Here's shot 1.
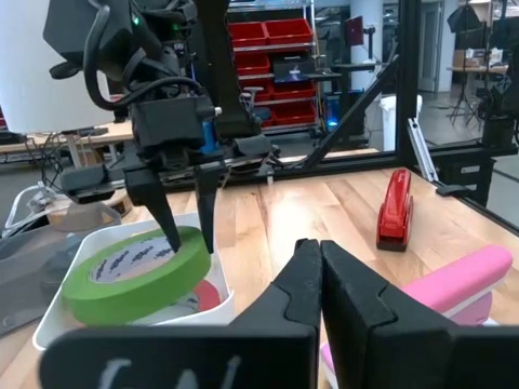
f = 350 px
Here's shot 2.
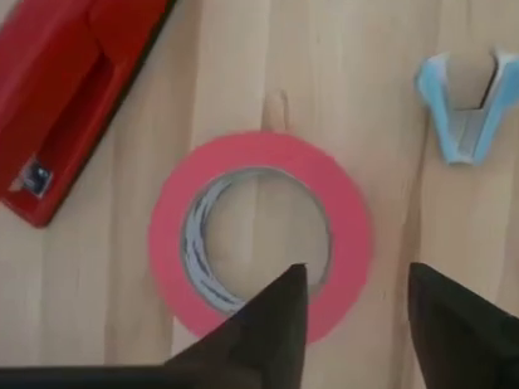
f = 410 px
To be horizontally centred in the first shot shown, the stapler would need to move left.
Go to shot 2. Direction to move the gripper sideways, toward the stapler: left.
